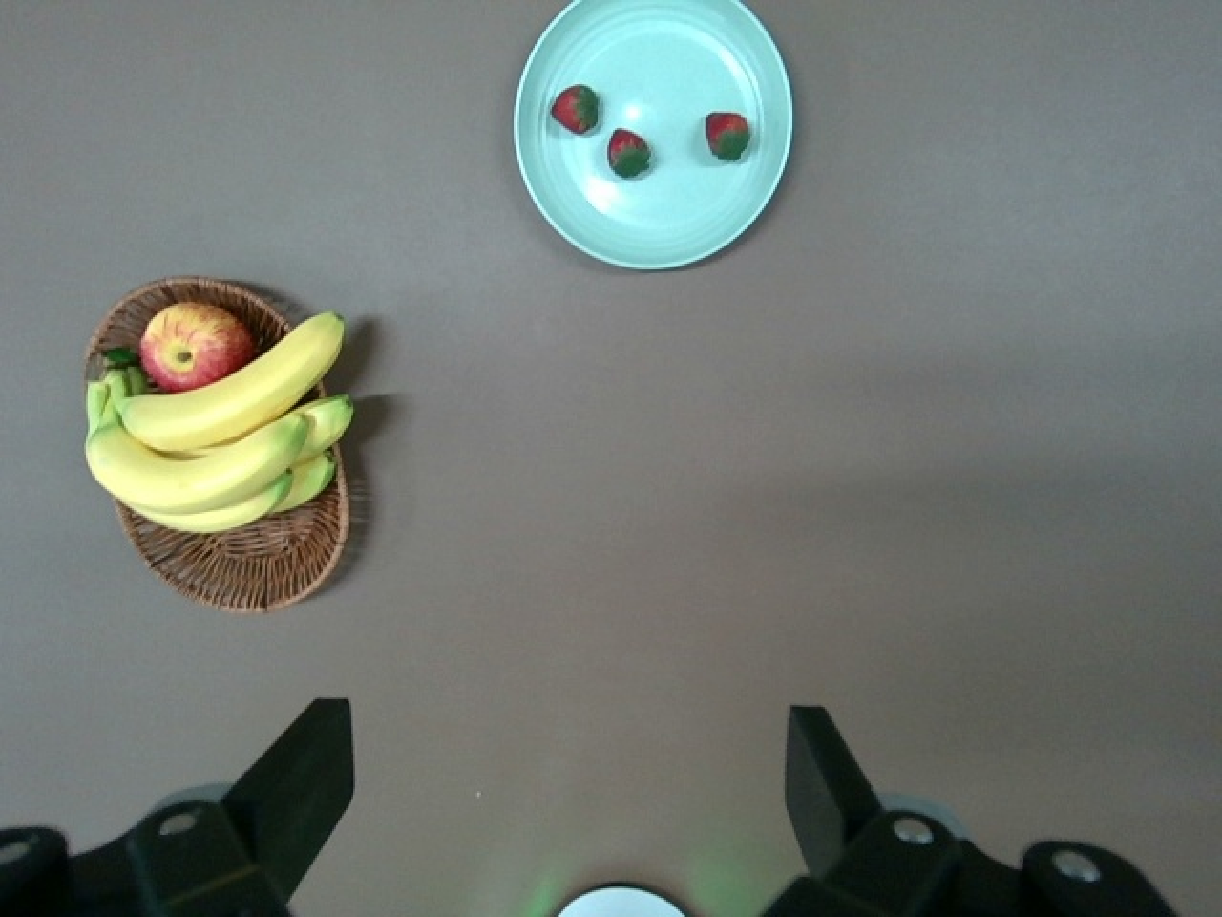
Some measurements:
Measure the width of the strawberry located at <573, 107> from the image. Report lengths in cm. 3.2
What's the spatial distance between the strawberry located at <573, 107> and the plate located at <659, 226>? Report lengths in cm. 10.3
